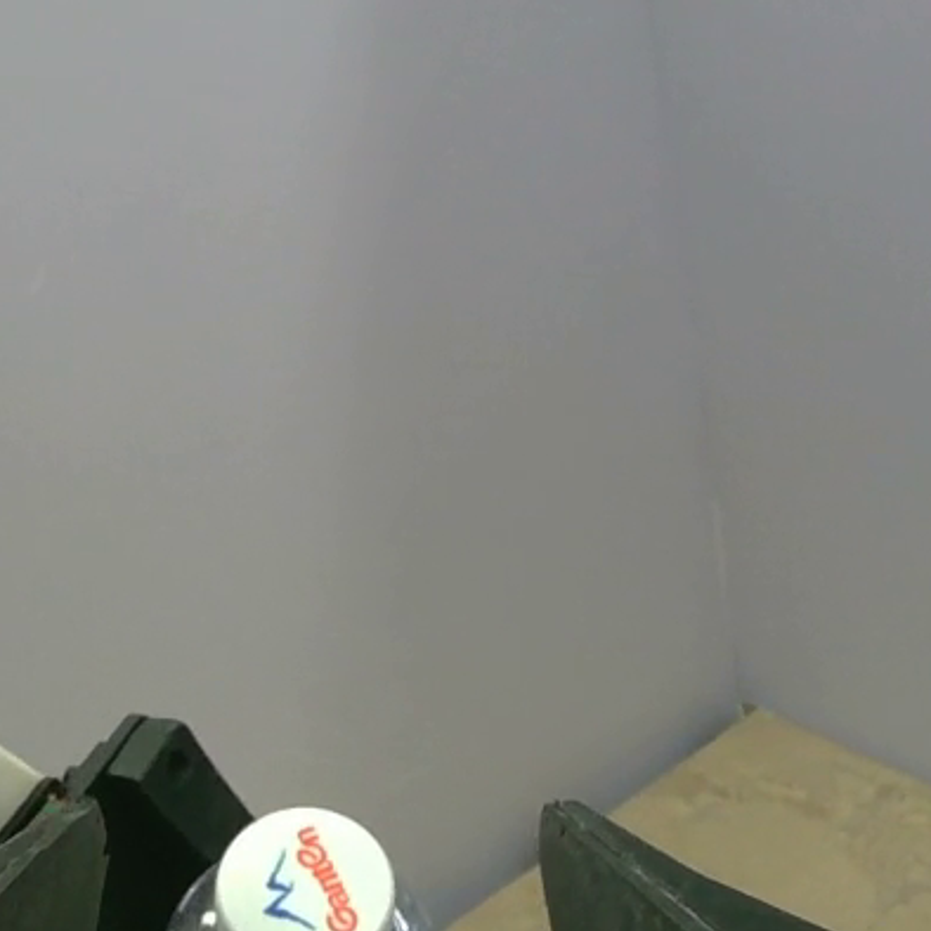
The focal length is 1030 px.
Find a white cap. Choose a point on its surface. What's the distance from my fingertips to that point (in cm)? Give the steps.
Where the fingertips would meet: at (320, 832), depth ≈ 14.6 cm
White cap: at (301, 880), depth ≈ 18.7 cm
Ahead = object depth - fingertip depth = 18.7 - 14.6 = 4.1 cm
Right of the fingertips ≈ -0.4 cm
Down from the fingertips ≈ 1.9 cm
Total distance = sqrt(ahead^2 + right^2 + down^2) = sqrt(4.1^2 + (-0.4)^2 + 1.9^2) = 4.5 cm
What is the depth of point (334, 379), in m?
0.69
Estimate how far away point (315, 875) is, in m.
0.19
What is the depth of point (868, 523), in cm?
76.0
